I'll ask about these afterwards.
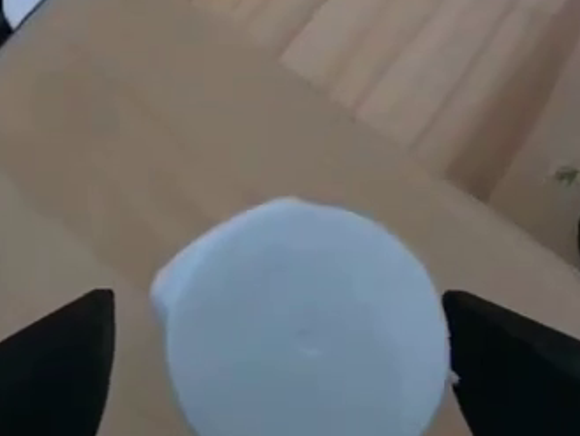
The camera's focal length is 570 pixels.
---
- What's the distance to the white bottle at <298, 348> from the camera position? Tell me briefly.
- Somewhere near 8.6 centimeters.
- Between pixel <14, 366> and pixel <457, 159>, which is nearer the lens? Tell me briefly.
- Closer: pixel <14, 366>
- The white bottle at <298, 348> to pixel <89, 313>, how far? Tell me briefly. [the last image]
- 3.4 centimeters or so.
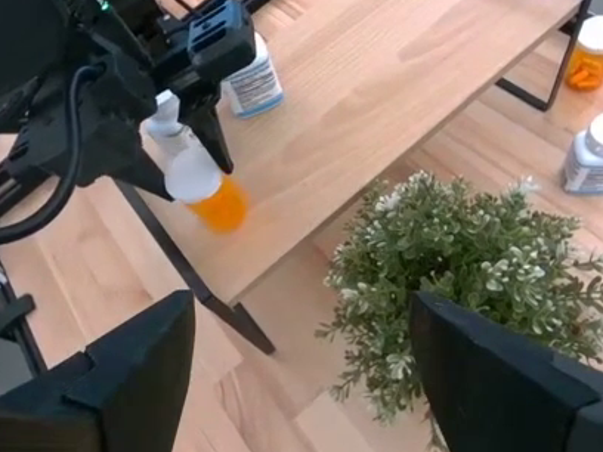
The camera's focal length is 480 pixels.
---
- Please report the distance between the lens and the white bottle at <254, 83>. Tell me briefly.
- The camera is 42.1 centimeters from the white bottle at <254, 83>.
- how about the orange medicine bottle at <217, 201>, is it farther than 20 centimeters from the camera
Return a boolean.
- true
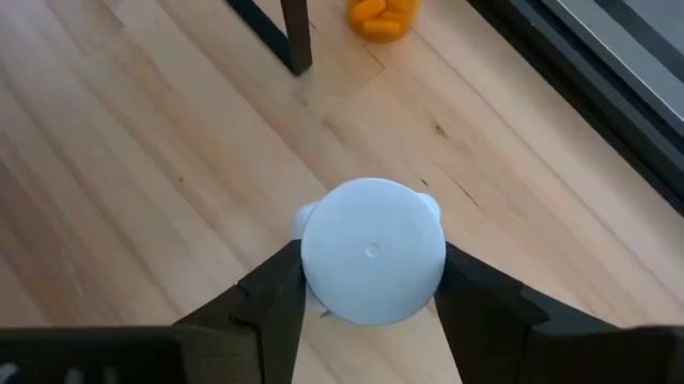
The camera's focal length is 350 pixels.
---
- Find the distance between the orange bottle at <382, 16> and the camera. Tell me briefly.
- That's 17.6 centimeters.
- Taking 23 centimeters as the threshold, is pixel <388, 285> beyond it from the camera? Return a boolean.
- false
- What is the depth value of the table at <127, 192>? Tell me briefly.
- Approximately 17.6 centimeters.
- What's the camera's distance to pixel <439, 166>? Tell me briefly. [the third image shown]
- 18.3 centimeters or so.
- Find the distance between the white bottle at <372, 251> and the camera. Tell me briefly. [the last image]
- 9.7 centimeters.
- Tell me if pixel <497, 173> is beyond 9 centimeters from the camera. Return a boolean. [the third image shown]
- true
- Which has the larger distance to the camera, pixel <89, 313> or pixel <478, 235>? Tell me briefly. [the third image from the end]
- It would be pixel <478, 235>.
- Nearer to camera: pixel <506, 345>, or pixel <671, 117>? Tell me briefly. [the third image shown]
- The closer one is pixel <506, 345>.
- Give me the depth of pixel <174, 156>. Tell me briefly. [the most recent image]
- Pixel <174, 156> sits about 18.0 centimeters away.
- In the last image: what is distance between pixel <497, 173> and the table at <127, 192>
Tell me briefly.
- 19.2 centimeters or so.
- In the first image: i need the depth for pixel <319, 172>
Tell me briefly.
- 17.3 centimeters from the camera.
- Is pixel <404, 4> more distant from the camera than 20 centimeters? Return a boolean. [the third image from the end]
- true
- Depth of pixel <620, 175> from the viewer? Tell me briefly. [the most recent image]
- Approximately 18.7 centimeters.
